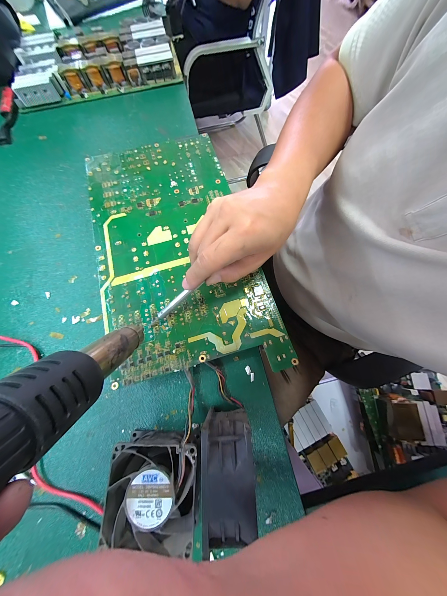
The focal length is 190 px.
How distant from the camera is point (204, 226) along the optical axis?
0.18 m

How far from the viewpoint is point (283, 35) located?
0.75 meters

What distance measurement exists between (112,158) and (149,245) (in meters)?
0.17

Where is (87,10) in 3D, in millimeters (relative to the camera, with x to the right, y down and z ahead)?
(-348, -735, 485)

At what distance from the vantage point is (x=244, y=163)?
1.33 metres

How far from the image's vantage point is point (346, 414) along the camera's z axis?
2.350 ft

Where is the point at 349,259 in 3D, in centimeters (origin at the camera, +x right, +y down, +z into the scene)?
(16.2, -4.9, 24.3)

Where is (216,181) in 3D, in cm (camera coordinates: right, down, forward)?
(-1.0, -17.1, 27.9)

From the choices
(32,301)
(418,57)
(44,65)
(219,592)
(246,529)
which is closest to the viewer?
(219,592)

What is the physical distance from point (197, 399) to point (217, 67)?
47.76 inches

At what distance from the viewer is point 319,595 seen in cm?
7.1

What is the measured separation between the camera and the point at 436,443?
55.1cm

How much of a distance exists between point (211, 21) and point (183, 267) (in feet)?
3.65

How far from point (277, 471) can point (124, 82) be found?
70.8 cm

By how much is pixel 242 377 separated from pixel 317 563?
147 millimetres

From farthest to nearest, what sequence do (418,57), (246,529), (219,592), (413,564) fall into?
(418,57) > (246,529) > (413,564) > (219,592)

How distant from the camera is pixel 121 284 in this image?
23.2 centimetres

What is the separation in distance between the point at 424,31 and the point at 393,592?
0.37 meters

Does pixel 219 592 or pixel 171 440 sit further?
pixel 171 440

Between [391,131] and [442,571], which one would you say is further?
[391,131]

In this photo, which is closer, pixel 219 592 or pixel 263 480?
pixel 219 592

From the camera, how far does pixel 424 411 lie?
22.60 inches

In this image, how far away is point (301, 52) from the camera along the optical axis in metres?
0.78
